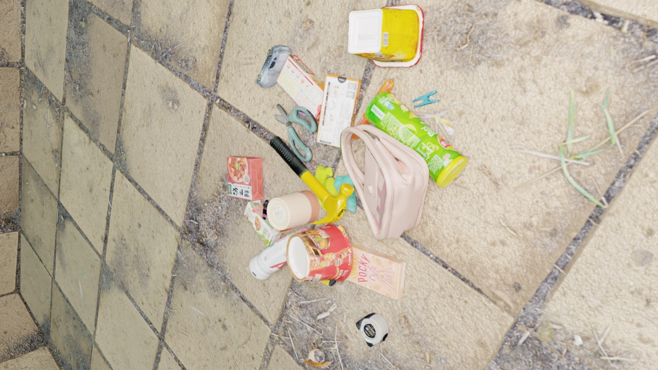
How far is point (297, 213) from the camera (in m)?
1.099
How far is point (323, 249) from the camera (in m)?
1.021
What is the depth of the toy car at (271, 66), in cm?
114.1
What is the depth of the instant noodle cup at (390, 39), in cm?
88.5
